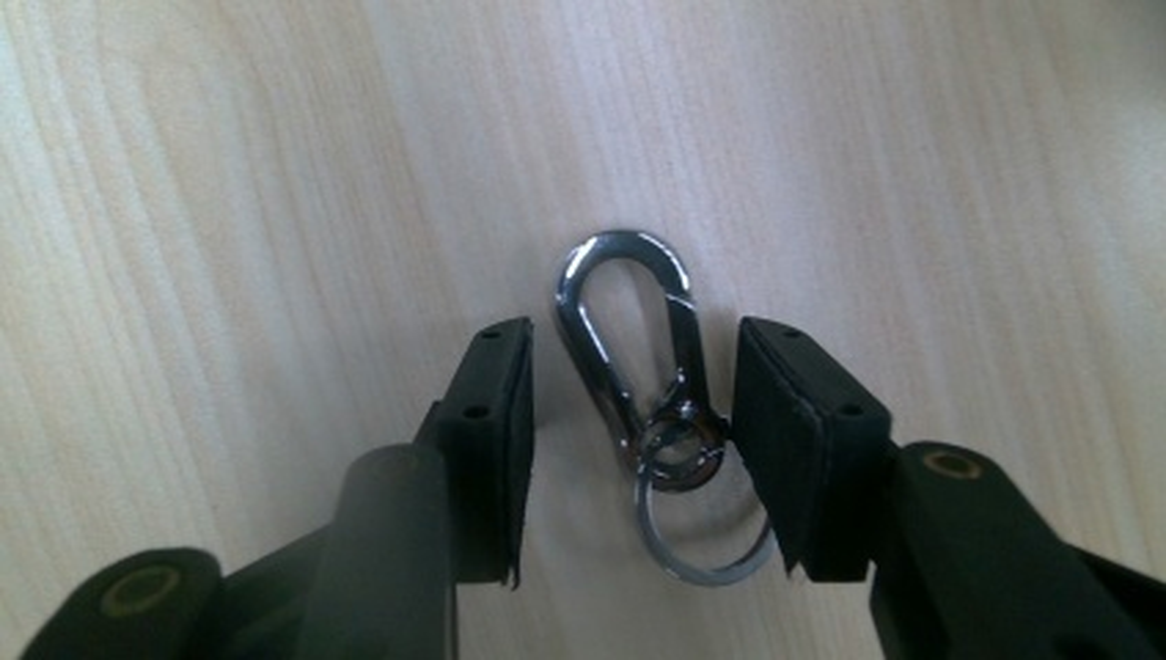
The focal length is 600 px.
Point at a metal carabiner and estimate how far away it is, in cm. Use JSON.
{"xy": [683, 424], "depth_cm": 11.1}
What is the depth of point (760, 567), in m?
0.12
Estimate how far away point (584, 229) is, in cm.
10.8
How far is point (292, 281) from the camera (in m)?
0.11
